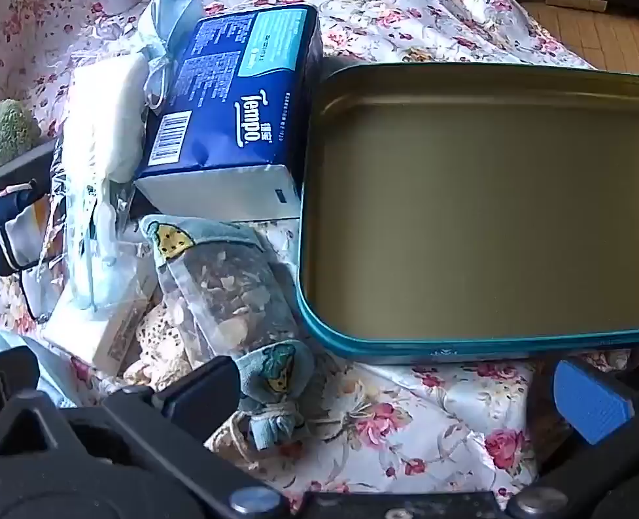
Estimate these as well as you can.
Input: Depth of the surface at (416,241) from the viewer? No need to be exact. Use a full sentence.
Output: Along the camera's viewing axis, the surface at (416,241) is 0.29 m out.
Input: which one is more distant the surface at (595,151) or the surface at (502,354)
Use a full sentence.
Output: Between the surface at (595,151) and the surface at (502,354), the more distant from the lens is the surface at (595,151).
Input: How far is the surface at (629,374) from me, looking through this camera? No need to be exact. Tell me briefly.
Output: The depth of the surface at (629,374) is 0.26 m.
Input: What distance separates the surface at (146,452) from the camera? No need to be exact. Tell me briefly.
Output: The depth of the surface at (146,452) is 0.07 m.
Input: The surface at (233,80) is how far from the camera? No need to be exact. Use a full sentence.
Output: From where the picture was taken, the surface at (233,80) is about 0.30 m away.
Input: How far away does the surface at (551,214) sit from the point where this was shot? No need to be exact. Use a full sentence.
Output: The estimated depth of the surface at (551,214) from the camera is 0.29 m.
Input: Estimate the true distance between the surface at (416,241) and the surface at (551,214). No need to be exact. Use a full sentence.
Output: The surface at (551,214) lies at a distance from the surface at (416,241) of about 0.09 m.
